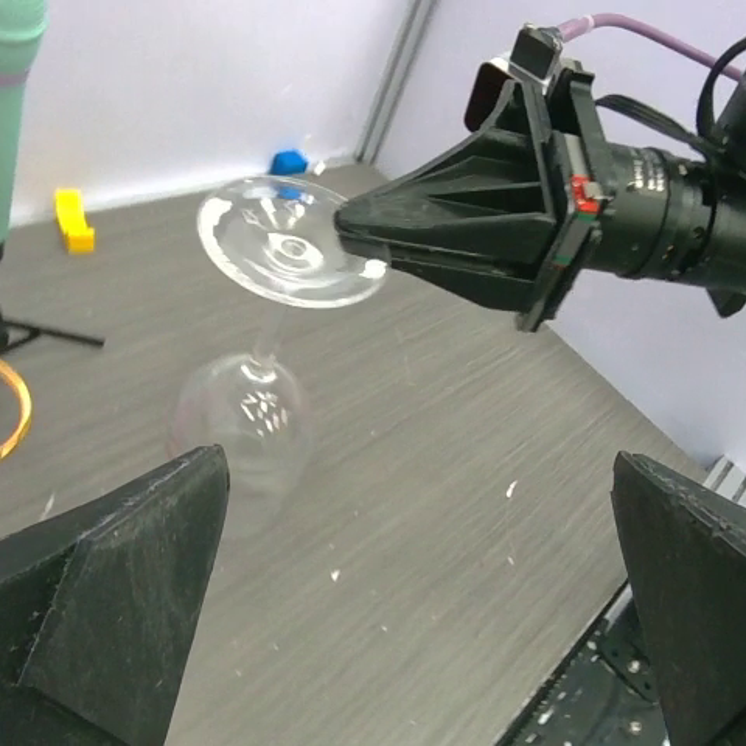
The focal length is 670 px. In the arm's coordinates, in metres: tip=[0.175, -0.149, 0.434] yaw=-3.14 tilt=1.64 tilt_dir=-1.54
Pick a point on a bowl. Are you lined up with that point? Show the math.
Bowl: at (244, 428)
Where the gripper would land if it went straight down: below the picture
Offset right in the picture ≈ -0.032 m
Offset up in the picture ≈ 0.094 m
Picture right, in the arm's axes = (cos(yaw), sin(yaw)) = (cos(-3.14), sin(-3.14)) = (-1.000, -0.002)
Picture up, in the arm's axes = (-sin(yaw), cos(yaw)) = (0.002, -1.000)
Move = offset right × picture right + offset up × picture up = -0.032 × (-1.000, -0.002) + 0.094 × (0.002, -1.000) = (0.032, -0.094) m
New position = tip + move = (0.175, -0.149) + (0.032, -0.094) = (0.207, -0.243) m
Length of the move = √(0.032² + (-0.094)²) = 0.099 m
Lined up (within 0.02 m)? 0.099 ≥ 0.02, so no
